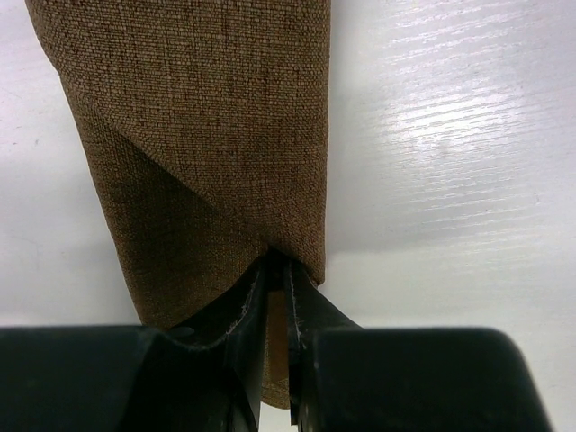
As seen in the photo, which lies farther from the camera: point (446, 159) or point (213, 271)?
Point (213, 271).
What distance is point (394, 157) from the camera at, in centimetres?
13.1 cm.
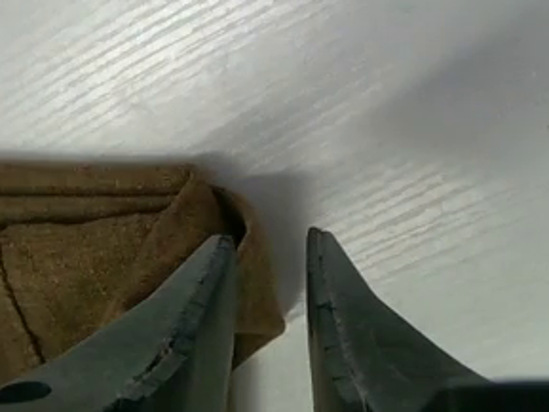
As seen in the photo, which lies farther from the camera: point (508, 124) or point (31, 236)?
Point (31, 236).
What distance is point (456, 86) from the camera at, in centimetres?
17.7 cm.
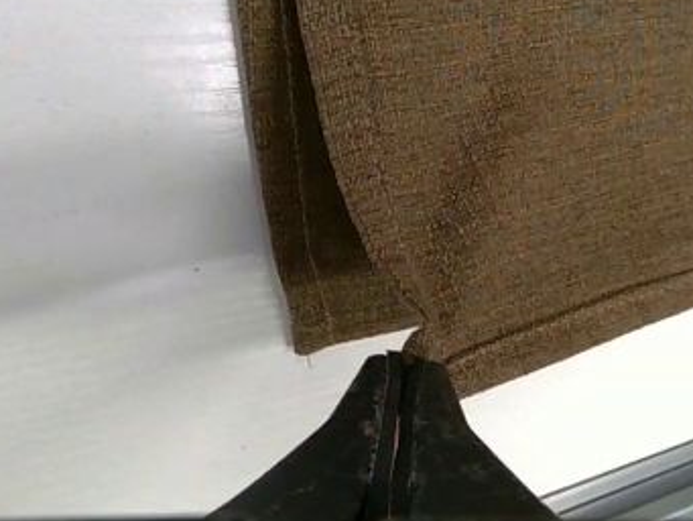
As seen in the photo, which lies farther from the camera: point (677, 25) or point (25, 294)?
Point (677, 25).
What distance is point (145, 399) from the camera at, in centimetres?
18.4 cm.
